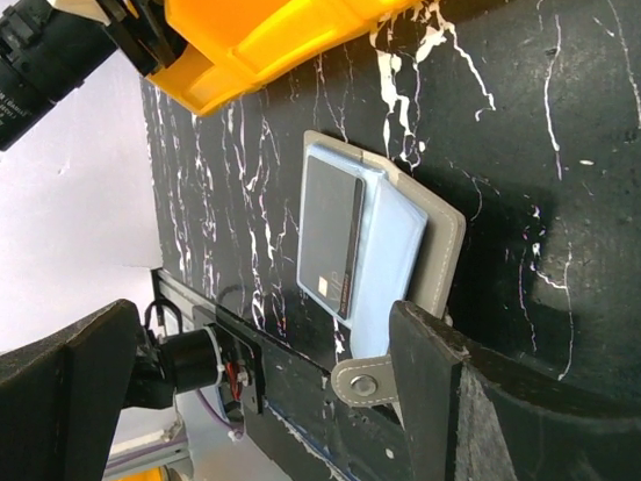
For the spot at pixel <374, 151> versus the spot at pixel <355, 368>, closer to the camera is the spot at pixel <355, 368>.
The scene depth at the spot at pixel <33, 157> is 27.3in.
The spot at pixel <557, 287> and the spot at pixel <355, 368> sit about 3.1in from each other.
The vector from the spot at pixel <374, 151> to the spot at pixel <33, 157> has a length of 24.2in.
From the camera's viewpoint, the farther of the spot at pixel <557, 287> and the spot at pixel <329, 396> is the spot at pixel <329, 396>.
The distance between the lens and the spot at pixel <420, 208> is 8.2in.
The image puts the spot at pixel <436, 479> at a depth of 4.2in.
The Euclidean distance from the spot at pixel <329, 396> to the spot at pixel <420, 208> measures 7.8in.
